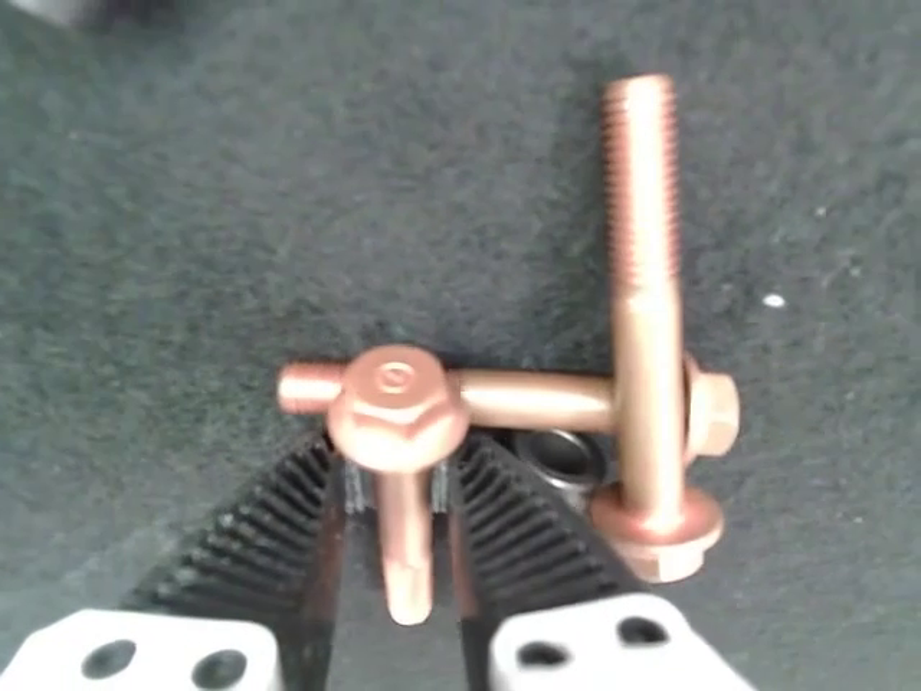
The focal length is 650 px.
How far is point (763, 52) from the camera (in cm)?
9.5
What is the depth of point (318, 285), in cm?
11.2
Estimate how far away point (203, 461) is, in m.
0.129
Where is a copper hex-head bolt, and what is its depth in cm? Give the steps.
Location: (656, 521)
Edge pixels: (608, 88), (663, 581)
Span in the image = sqrt((663 - 608)^2 + (581 - 88)^2) = 496 px
Actual span ≈ 7.7 cm
Distance from the camera = focal length * actual span / span in the image = 650 * 7.7 / 496 = 10.1 cm
